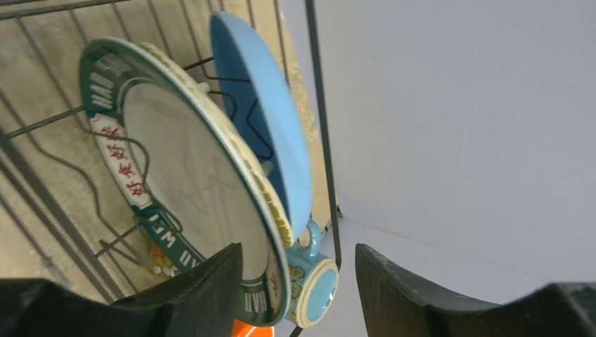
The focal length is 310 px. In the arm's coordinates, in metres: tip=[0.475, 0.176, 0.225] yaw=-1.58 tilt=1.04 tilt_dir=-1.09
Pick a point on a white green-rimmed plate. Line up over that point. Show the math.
White green-rimmed plate: at (147, 105)
Where the gripper would land: (273, 238)
Offset right in the image ≈ 0.000 m
Offset up in the image ≈ 0.061 m
Image right, in the arm's axes = (cos(yaw), sin(yaw)) = (cos(-1.58), sin(-1.58)) = (-0.009, -1.000)
Image up, in the arm's axes = (-sin(yaw), cos(yaw)) = (1.000, -0.009)
Move = offset right * image right + offset up * image up = 0.000 * (-0.009, -1.000) + 0.061 * (1.000, -0.009) = (0.061, -0.001) m
New position = tip + move = (0.475, 0.176) + (0.061, -0.001) = (0.536, 0.175) m
Distance to move = sqrt(0.061^2 + (-0.001)^2) = 0.061 m
Lined up before the move (within 0.02 m)? 0.061 >= 0.02, so no
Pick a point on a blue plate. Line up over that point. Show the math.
Blue plate: at (266, 119)
Where the gripper would land: (273, 238)
Offset right in the image ≈ 0.032 m (measured in the arm's xy plane; from this camera angle, the point appears left of the landing spot)
Offset up in the image ≈ 0.054 m
Image right, in the arm's axes = (cos(yaw), sin(yaw)) = (cos(-1.58), sin(-1.58)) = (-0.009, -1.000)
Image up, in the arm's axes = (-sin(yaw), cos(yaw)) = (1.000, -0.009)
Move = offset right * image right + offset up * image up = 0.032 * (-0.009, -1.000) + 0.054 * (1.000, -0.009) = (0.054, -0.032) m
New position = tip + move = (0.475, 0.176) + (0.054, -0.032) = (0.529, 0.144) m
Distance to move = sqrt(0.054^2 + (-0.032)^2) = 0.063 m
Lined up before the move (within 0.02 m)? 0.063 >= 0.02, so no
